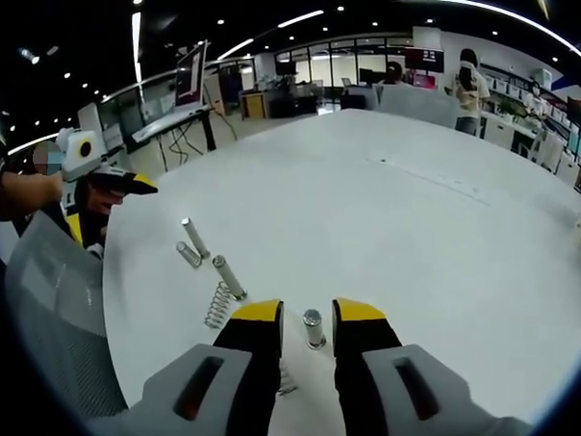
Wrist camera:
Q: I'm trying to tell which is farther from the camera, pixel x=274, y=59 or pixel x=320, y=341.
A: Pixel x=274, y=59.
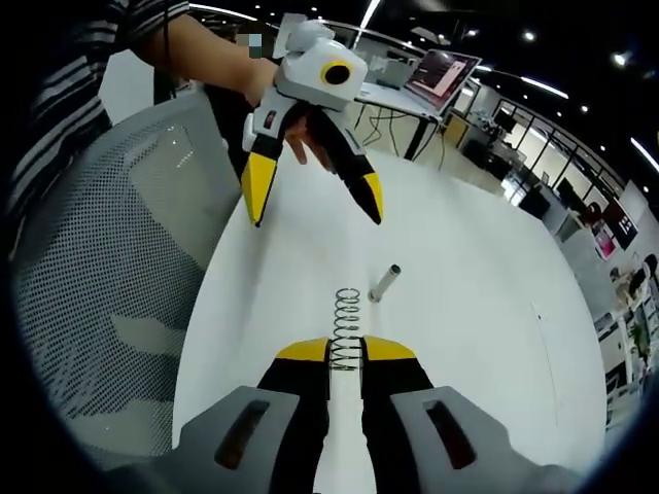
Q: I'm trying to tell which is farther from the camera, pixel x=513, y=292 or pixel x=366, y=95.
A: Pixel x=366, y=95.
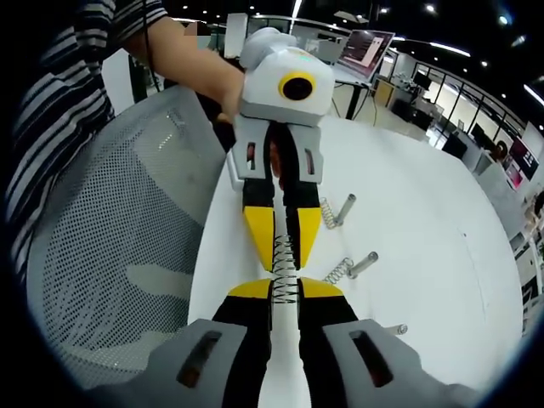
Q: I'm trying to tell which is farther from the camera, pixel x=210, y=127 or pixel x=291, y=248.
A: Pixel x=210, y=127.
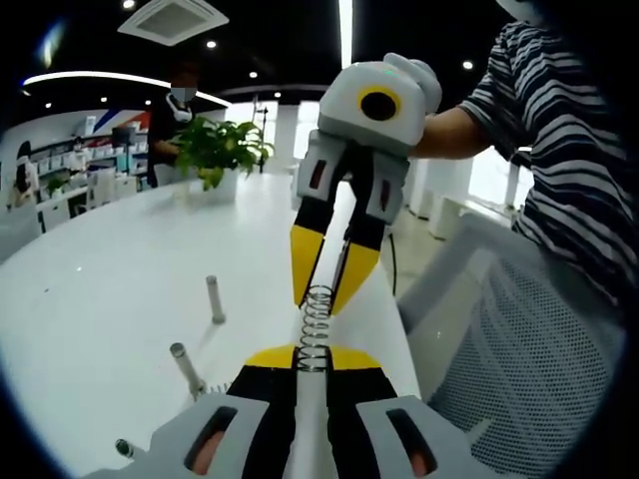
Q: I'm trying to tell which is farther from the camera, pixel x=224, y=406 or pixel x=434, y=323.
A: Pixel x=434, y=323.
